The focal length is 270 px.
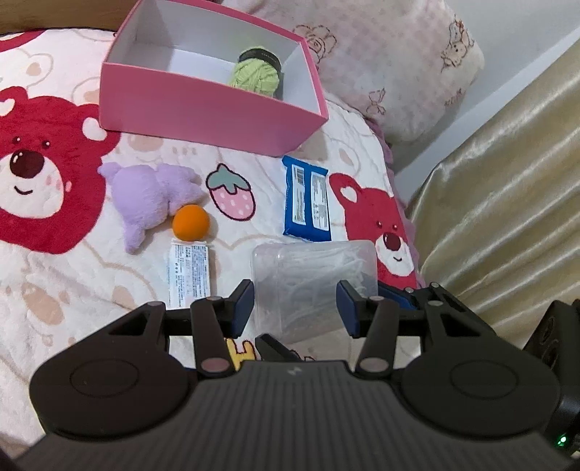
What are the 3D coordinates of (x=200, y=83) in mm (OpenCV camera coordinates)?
(-97, -146, 244)

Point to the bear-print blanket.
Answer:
[54, 290]

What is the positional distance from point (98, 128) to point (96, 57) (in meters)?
0.152

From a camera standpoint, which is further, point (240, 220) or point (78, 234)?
point (240, 220)

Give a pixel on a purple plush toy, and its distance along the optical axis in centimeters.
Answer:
[152, 195], 25.3 centimeters

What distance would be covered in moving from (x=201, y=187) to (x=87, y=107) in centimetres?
20.6

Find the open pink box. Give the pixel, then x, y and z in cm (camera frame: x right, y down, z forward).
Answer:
(203, 112), at (-10.6, -13.1, 28.9)

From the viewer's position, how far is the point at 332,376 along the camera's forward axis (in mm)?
56

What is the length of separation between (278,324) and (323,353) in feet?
0.711

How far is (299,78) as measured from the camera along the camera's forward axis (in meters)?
0.407

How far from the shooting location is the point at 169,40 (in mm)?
349

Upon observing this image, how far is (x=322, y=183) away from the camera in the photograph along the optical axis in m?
0.424

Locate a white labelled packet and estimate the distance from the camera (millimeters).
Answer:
[190,271], 260 millimeters

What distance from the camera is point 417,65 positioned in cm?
49.0

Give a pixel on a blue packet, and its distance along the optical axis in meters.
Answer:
(308,199), 0.399 meters

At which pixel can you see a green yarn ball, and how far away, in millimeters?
(253, 74), 359 millimeters

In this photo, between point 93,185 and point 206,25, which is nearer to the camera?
point 93,185

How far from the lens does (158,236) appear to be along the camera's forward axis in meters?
0.272

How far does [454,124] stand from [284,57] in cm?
77.7

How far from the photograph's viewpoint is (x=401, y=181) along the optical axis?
1.071 meters

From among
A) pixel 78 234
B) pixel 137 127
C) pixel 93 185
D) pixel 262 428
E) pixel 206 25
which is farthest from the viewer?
pixel 206 25

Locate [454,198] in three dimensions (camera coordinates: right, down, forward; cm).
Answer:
(49.9, -7.6, 72.6)

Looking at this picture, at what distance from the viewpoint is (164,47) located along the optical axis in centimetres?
35.7
